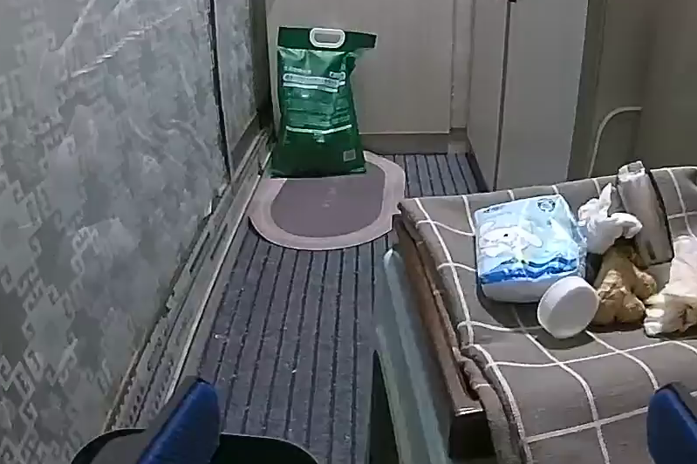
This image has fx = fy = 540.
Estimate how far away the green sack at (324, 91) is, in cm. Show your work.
Actual span ≈ 41.5 cm
Edge pixels: (320, 175), (327, 29)
Span in the image = sqrt((327 - 320)^2 + (175 - 29)^2) = 146 px
Depth = focal length * actual span / span in the image = 540 * 41.5 / 146 = 153.5 cm
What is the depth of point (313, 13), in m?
1.399
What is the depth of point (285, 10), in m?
1.383
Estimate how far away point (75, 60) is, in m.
0.482
